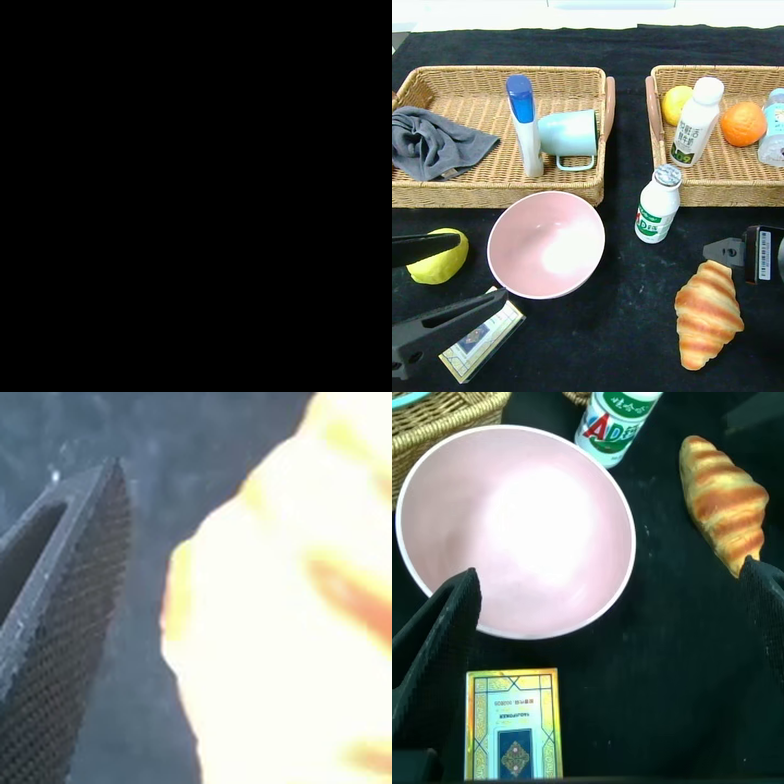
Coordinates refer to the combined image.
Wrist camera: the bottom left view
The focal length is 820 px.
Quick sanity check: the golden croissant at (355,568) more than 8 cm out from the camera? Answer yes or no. Yes.
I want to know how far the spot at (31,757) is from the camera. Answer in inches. I'd say 4.0 in.
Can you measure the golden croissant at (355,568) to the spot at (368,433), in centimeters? Approximately 2.8 cm.
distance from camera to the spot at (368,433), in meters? 0.163 m.
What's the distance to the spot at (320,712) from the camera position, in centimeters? Approximately 17.4 cm.
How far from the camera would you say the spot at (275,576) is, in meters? The depth is 0.173 m.
